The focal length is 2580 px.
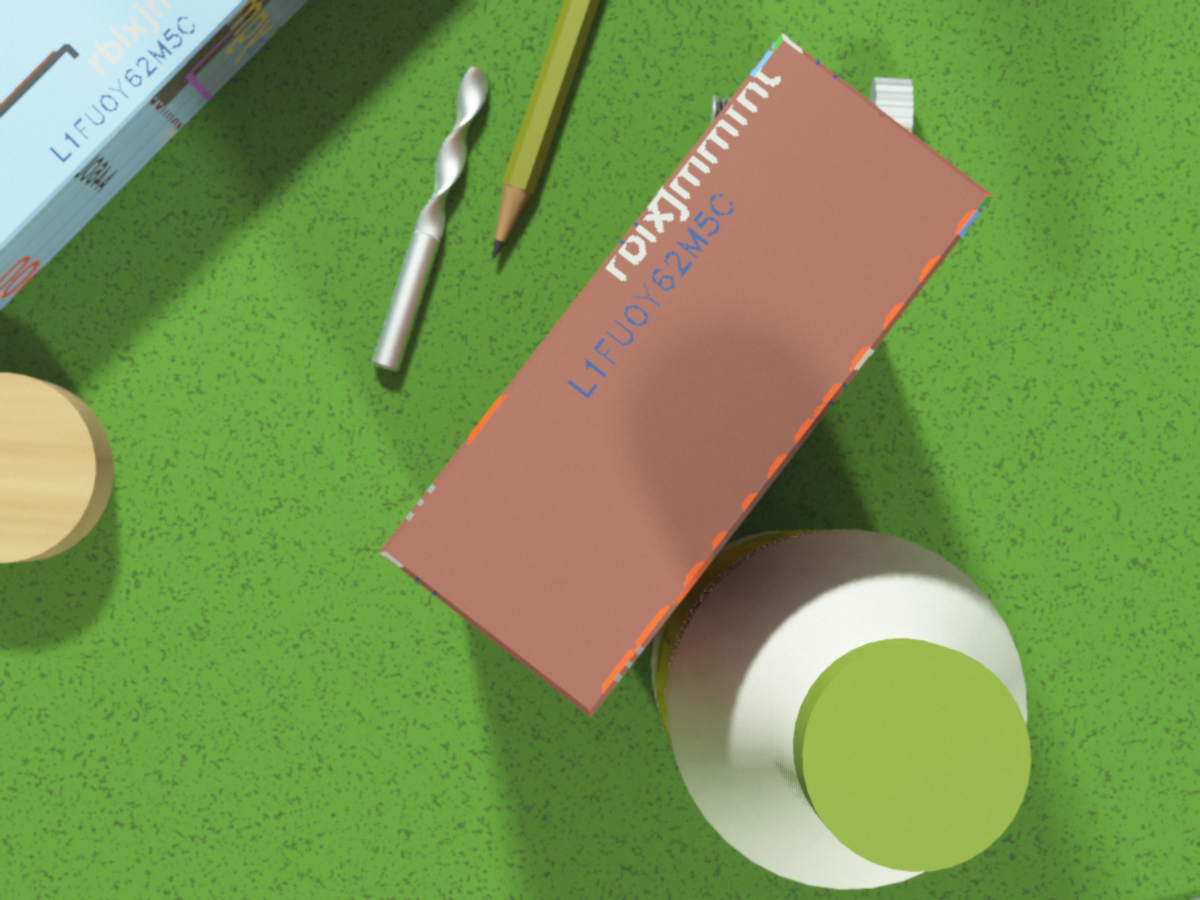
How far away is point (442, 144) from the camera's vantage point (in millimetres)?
573

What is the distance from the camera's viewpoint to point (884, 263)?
1.279 ft

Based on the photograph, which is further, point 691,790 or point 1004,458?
point 1004,458

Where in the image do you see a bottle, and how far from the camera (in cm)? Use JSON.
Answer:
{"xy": [844, 706], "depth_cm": 33.9}

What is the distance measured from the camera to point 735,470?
0.389 metres

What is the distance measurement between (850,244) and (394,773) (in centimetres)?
22.2

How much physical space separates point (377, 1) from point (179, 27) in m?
0.057

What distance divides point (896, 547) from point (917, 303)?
0.154m

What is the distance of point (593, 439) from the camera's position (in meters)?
0.389

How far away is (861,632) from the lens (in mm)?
378

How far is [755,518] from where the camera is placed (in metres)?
0.571

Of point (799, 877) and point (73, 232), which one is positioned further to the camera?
point (73, 232)

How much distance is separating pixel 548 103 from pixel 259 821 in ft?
0.559

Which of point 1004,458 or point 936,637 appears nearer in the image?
point 936,637

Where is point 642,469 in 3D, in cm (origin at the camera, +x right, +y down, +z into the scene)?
(0.6, 0.3, 38.9)

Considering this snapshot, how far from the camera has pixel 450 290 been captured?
22.52 inches

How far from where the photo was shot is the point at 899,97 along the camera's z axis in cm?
55.5

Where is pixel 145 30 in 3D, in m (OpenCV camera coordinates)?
(-0.094, -0.087, 0.533)
